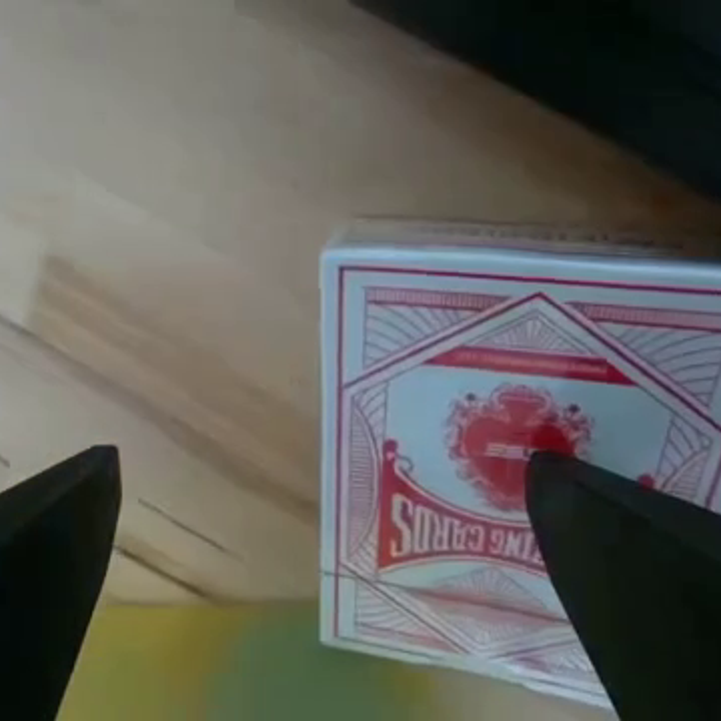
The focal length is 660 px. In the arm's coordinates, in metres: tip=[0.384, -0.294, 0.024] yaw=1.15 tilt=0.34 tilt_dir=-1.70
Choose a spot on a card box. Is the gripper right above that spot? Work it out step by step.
Card box: pixel (487, 441)
Where the gripper would land: (355, 421)
Offset right in the image ≈ 0.024 m
Offset up in the image ≈ 0.000 m
Image right, in the arm's axes = (cos(yaw), sin(yaw)) = (cos(1.15), sin(1.15)) = (0.408, 0.913)
Image up, in the arm's axes = (-sin(yaw), cos(yaw)) = (-0.913, 0.408)
Move = offset right × image right + offset up × image up = 0.024 × (0.408, 0.913) + 0.000 × (-0.913, 0.408) = (0.010, 0.022) m
Target = tip + move = (0.384, -0.294) + (0.010, 0.022) = (0.394, -0.272) m
Distance to move = √(0.010² + 0.022²) = 0.024 m
Lined up (within 0.02 m)? 0.024 ≥ 0.02, so no
